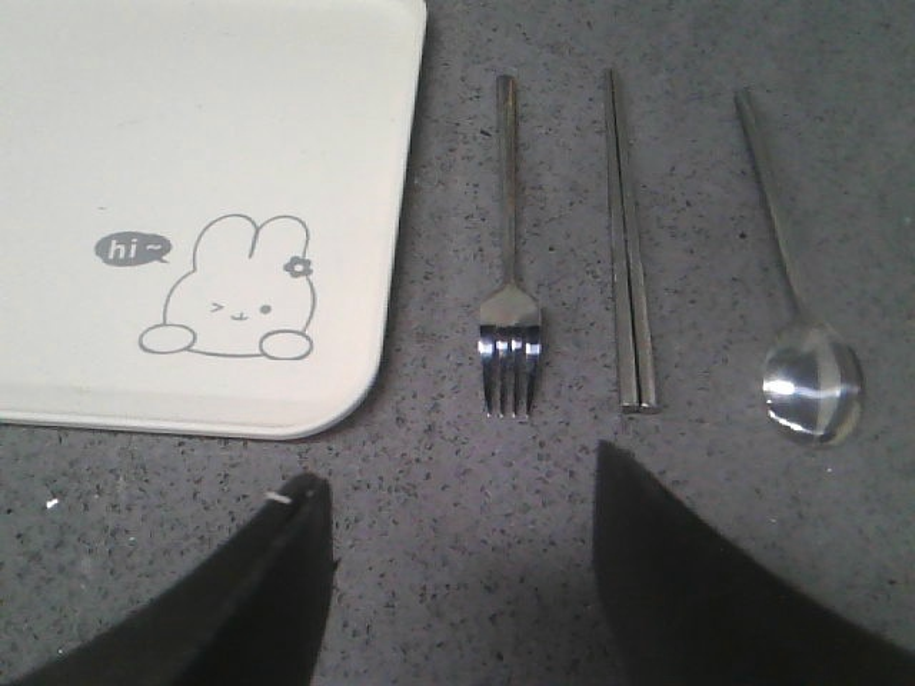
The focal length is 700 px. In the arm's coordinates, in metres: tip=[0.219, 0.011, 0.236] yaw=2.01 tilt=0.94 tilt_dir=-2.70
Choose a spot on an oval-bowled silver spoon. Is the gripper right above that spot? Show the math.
Oval-bowled silver spoon: at (811, 370)
Where the gripper would land: (474, 648)
Error right in the picture ≈ 0.130 m
Error up in the picture ≈ 0.096 m
Picture right, in the arm's axes = (cos(yaw), sin(yaw)) = (cos(2.01), sin(2.01)) = (-0.425, 0.905)
Picture up, in the arm's axes = (-sin(yaw), cos(yaw)) = (-0.905, -0.425)
Move = error right * picture right + error up * picture up = 0.130 * (-0.425, 0.905) + 0.096 * (-0.905, -0.425) = (-0.142, 0.077) m
Target = tip + move = (0.219, 0.011) + (-0.142, 0.077) = (0.077, 0.088) m
Length of the move = sqrt((-0.142)^2 + 0.077^2) = 0.162 m
Lined up (within 0.02 m)? 0.162 >= 0.02, so no
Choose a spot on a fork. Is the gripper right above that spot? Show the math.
Fork: at (509, 313)
Where the gripper would land: (474, 648)
Error right in the picture ≈ 0.017 m
Error up in the picture ≈ 0.118 m
Picture right, in the arm's axes = (cos(yaw), sin(yaw)) = (cos(2.01), sin(2.01)) = (-0.425, 0.905)
Picture up, in the arm's axes = (-sin(yaw), cos(yaw)) = (-0.905, -0.425)
Move = error right * picture right + error up * picture up = 0.017 * (-0.425, 0.905) + 0.118 * (-0.905, -0.425) = (-0.114, -0.035) m
Target = tip + move = (0.219, 0.011) + (-0.114, -0.035) = (0.105, -0.024) m
Length of the move = sqrt((-0.114)^2 + (-0.035)^2) = 0.119 m
Lined up (within 0.02 m)? 0.119 >= 0.02, so no
